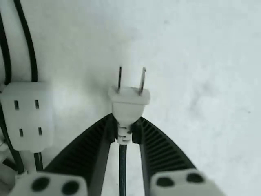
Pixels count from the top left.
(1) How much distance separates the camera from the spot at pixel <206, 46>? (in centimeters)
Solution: Around 13.2 cm.
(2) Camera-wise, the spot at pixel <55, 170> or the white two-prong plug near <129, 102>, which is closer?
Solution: I'd say the spot at pixel <55, 170>.
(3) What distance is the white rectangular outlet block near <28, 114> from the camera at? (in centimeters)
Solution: 12.5 cm, roughly.
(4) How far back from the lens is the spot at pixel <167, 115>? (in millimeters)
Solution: 152 mm.
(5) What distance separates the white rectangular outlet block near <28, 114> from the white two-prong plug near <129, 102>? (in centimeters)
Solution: approx 6.9 cm
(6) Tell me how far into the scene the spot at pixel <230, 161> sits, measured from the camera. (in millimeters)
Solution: 168 mm from the camera.
